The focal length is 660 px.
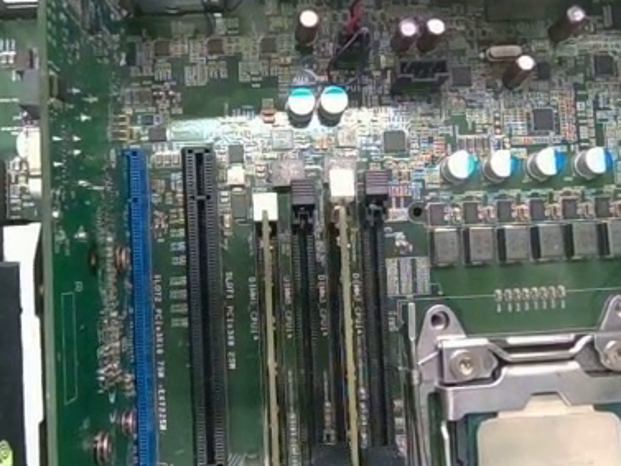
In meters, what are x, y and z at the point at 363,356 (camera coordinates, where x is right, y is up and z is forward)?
(0.015, -0.035, 0.188)

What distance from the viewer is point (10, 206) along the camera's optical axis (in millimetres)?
190

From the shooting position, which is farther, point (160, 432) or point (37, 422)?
point (160, 432)

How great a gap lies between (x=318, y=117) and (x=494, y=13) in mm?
62

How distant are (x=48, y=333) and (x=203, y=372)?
73 mm

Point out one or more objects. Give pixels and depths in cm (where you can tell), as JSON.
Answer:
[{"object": "memory stick", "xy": [350, 335]}, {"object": "white end clip", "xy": [345, 181], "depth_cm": 17.6}]

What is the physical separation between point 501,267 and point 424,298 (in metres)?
0.025

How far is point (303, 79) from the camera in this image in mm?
195

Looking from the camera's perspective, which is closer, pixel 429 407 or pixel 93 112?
pixel 93 112

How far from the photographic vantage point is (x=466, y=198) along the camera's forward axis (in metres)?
0.195

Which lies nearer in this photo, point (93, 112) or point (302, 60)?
point (93, 112)

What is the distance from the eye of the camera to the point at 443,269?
19.4 centimetres

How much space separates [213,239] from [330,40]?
0.228ft

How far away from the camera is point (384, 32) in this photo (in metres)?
0.197

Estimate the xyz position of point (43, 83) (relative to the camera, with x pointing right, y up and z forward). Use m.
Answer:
(-0.049, 0.028, 0.120)

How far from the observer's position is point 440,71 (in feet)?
0.619

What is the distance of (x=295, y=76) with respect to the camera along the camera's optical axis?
0.195 metres

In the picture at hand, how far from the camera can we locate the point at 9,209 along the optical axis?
19.0 cm
